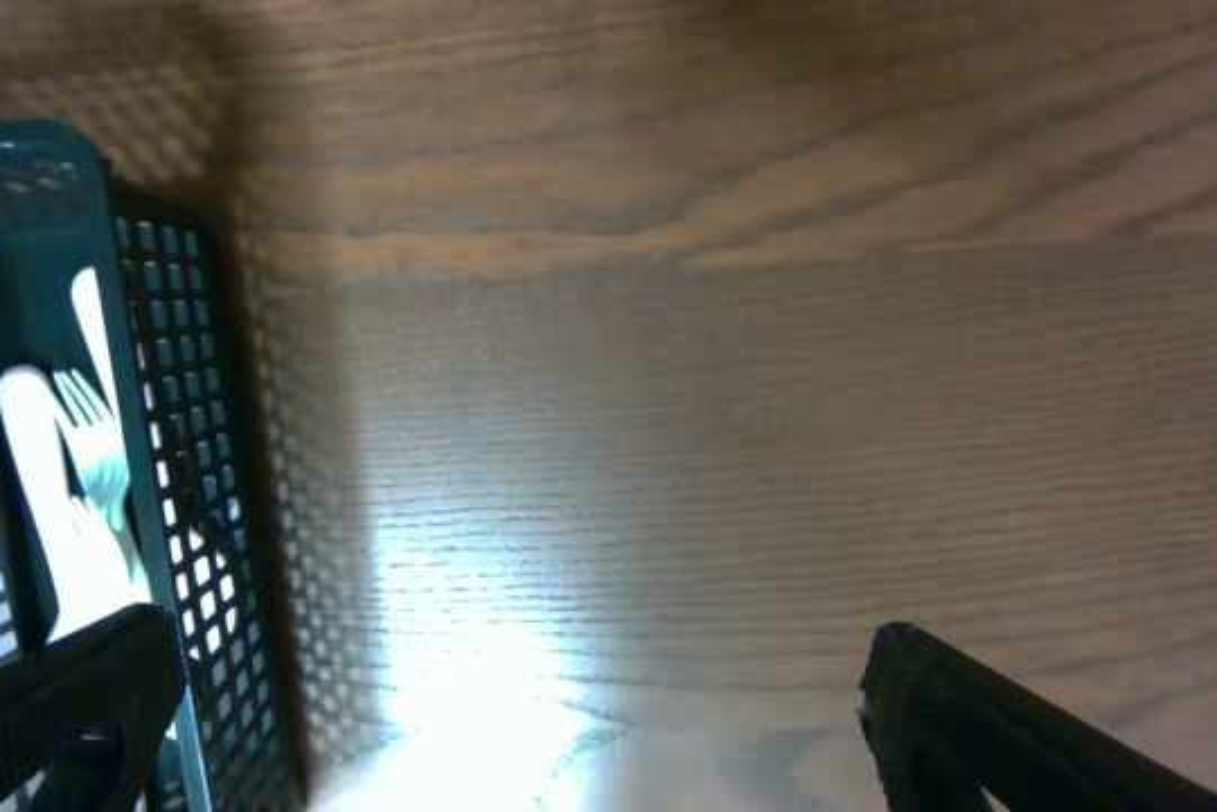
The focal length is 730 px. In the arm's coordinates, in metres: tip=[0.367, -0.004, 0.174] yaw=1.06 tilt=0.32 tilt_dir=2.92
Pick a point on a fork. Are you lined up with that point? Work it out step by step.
Fork: pixel (89, 427)
Going straight down, the gripper lands at: (566, 438)
Offset right in the image ≈ -0.188 m
Offset up in the image ≈ 0.001 m
Image right, in the arm's axes = (cos(yaw), sin(yaw)) = (cos(1.06), sin(1.06)) = (0.489, 0.872)
Image up, in the arm's axes = (-sin(yaw), cos(yaw)) = (-0.872, 0.489)
Move = offset right × image right + offset up × image up = -0.188 × (0.489, 0.872) + 0.001 × (-0.872, 0.489) = (-0.093, -0.163) m
Target = tip + move = (0.367, -0.004) + (-0.093, -0.163) = (0.274, -0.167) m
Length of the move = √((-0.093)² + (-0.163)²) = 0.188 m
Lined up (within 0.02 m)? 0.188 ≥ 0.02, so no
